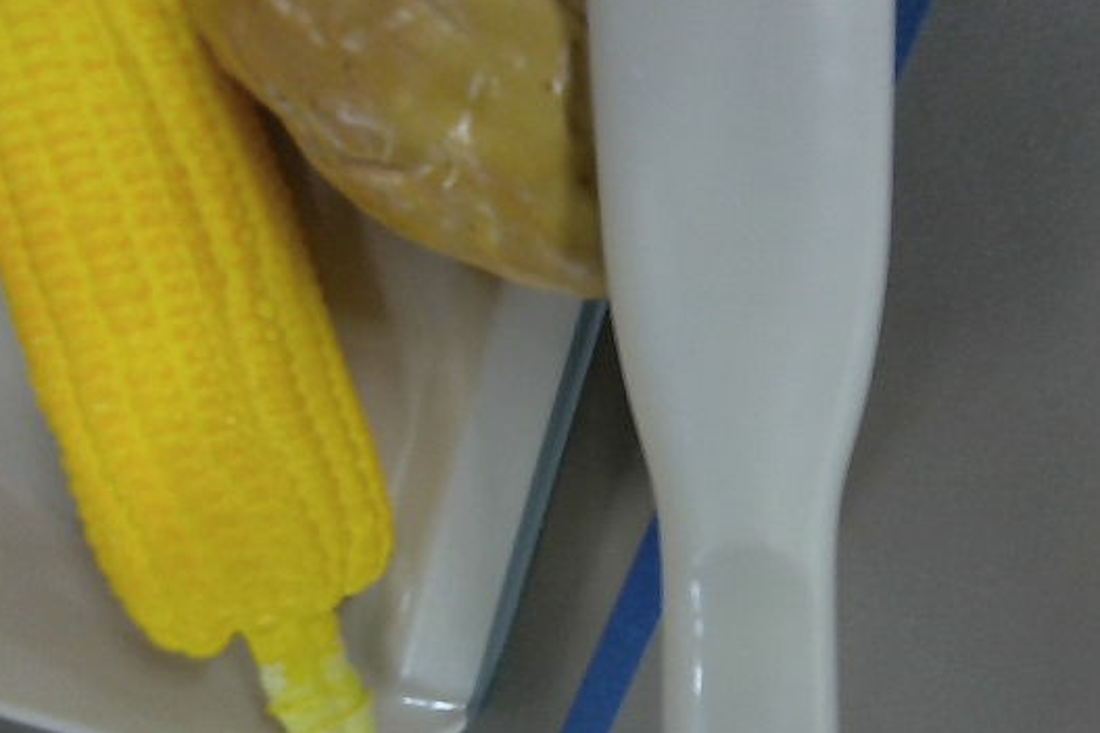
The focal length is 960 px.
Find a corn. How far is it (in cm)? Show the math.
Position in the image: (197, 395)
Endpoints: (31, 380), (316, 284)
Span in the image = sqrt((316 - 31)^2 + (380 - 284)^2) = 301 px
True span: about 4.8 cm
Depth = focal length * true span / span in the image = 960 * 4.8 / 301 = 15.3 cm
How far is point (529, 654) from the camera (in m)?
0.21
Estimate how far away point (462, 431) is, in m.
0.20
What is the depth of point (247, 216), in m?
0.16
